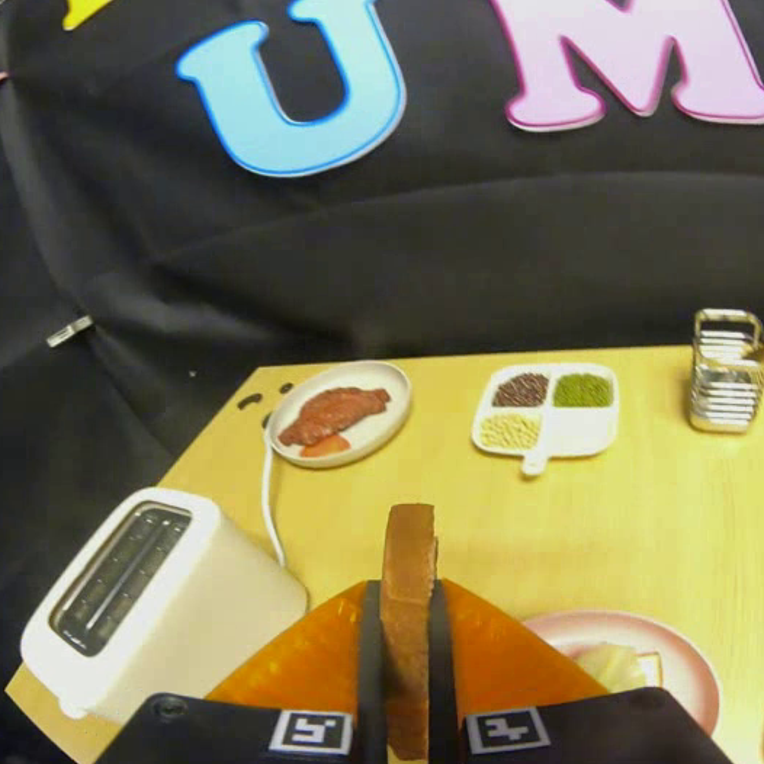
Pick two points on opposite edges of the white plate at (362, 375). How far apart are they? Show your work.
Physical span: about 21.9 cm
Opposite edges: (272, 448), (410, 383)
Apparent span = sqrt((410 - 272)^2 + (448 - 383)^2) = 153 px
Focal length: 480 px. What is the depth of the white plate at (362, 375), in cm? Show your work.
Depth = focal length * physical span / apparent span = 480 * 21.9 / 153 = 68.7 cm
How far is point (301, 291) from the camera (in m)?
0.76
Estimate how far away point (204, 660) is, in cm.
26.0
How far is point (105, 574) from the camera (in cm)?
26.3
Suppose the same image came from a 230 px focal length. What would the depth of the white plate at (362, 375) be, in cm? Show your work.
Depth = focal length * physical span / apparent span = 230 * 21.9 / 153 = 32.9 cm
